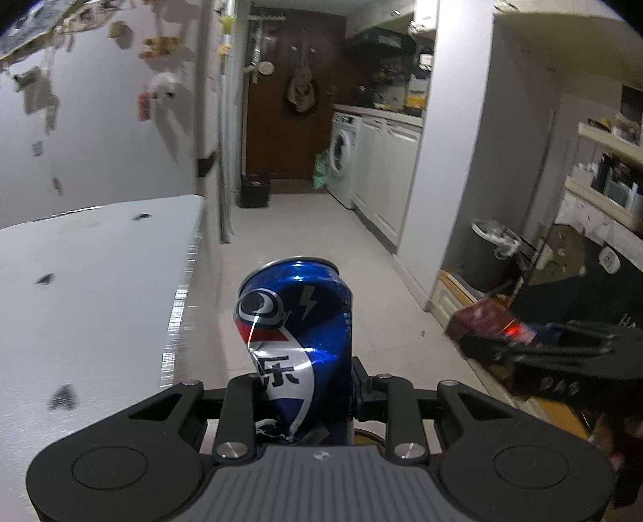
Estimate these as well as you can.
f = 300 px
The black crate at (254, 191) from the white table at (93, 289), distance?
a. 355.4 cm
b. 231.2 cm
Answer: b
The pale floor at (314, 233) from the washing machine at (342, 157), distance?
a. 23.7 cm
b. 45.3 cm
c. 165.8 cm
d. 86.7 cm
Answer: d
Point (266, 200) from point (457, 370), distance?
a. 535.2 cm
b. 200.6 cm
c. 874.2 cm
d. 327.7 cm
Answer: b
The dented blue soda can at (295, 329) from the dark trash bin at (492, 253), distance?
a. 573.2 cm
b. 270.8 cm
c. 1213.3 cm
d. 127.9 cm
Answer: d
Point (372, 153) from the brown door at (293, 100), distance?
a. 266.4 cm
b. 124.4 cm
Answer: b
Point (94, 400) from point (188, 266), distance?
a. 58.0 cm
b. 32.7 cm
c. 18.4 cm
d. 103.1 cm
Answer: c
